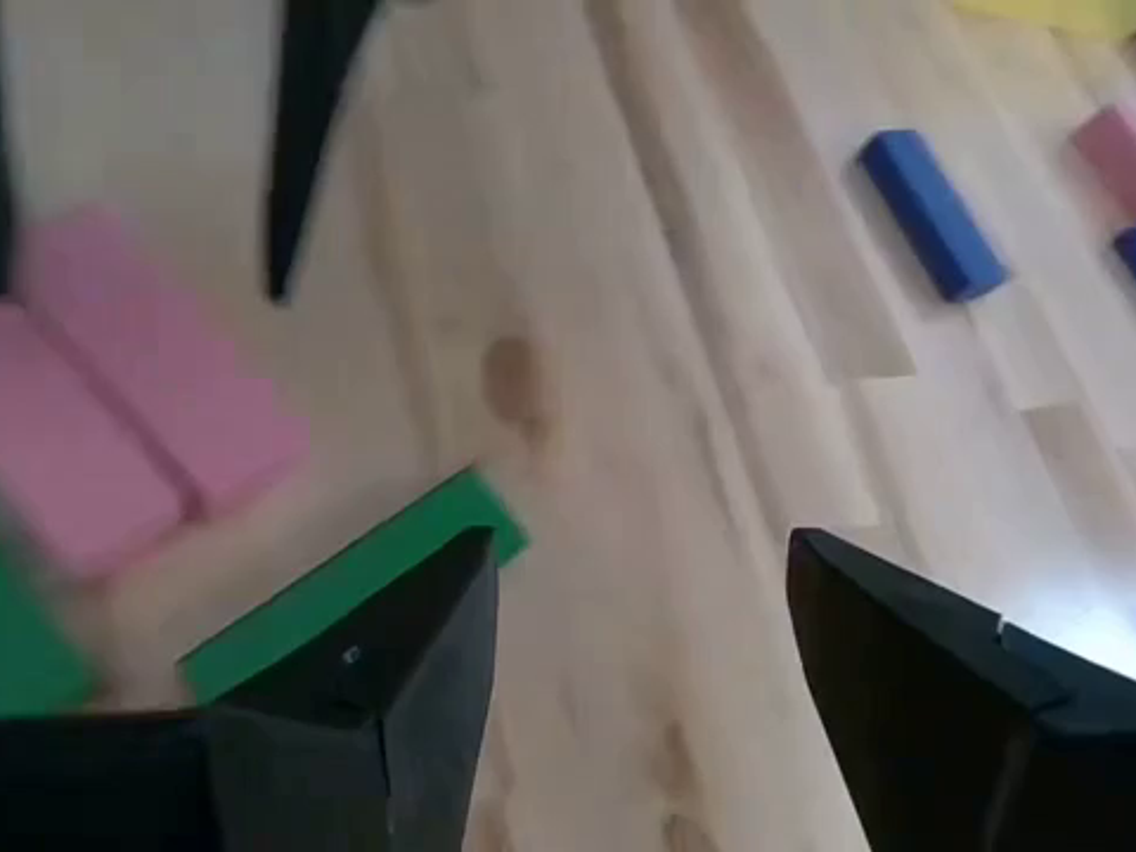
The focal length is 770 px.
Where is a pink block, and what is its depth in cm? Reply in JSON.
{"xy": [126, 320], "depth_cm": 16.6}
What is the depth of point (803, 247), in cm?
28.3
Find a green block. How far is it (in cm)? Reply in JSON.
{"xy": [457, 507], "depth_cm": 17.8}
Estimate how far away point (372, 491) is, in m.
0.187
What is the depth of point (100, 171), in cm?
19.6
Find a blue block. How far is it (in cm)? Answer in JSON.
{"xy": [966, 270], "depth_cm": 28.9}
